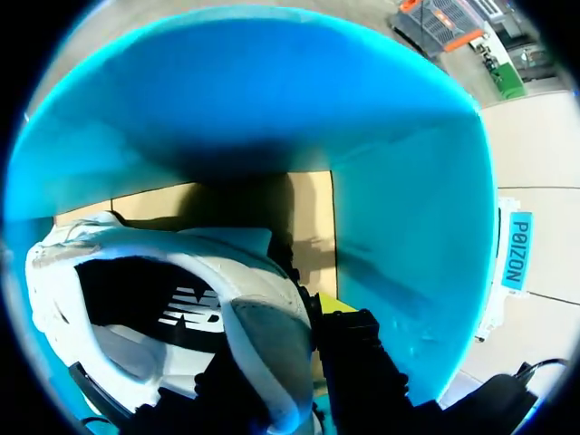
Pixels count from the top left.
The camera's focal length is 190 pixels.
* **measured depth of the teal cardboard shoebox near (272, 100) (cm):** 5
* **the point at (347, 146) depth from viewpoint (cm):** 9
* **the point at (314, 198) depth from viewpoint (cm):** 16
